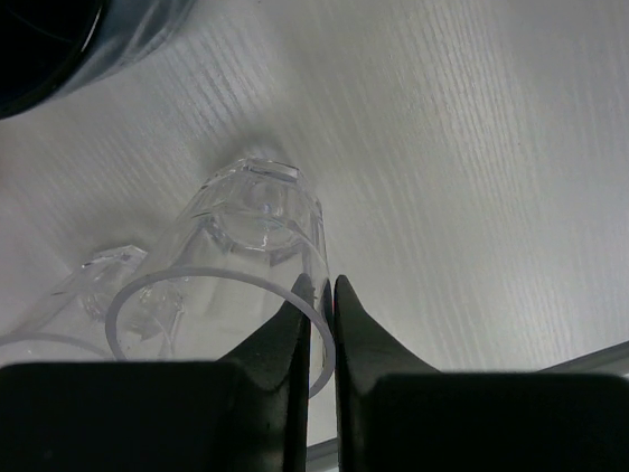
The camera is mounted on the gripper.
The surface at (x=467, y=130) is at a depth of 17.8 cm.
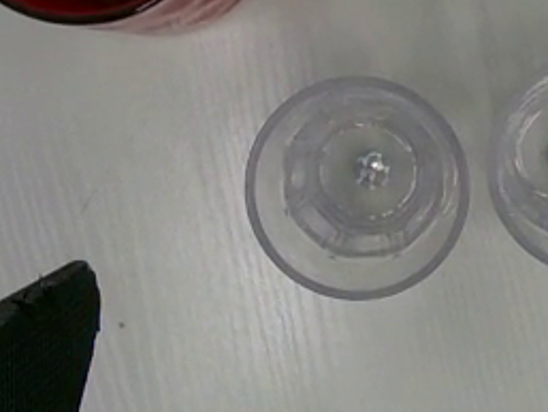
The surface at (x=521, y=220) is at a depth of 29.6 cm.
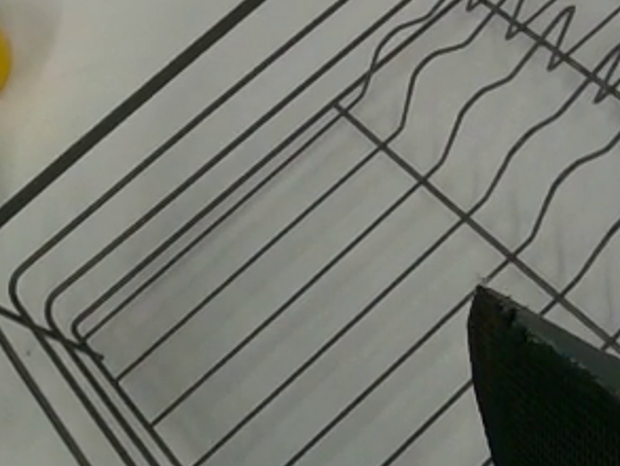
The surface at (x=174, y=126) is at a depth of 50.1 cm.
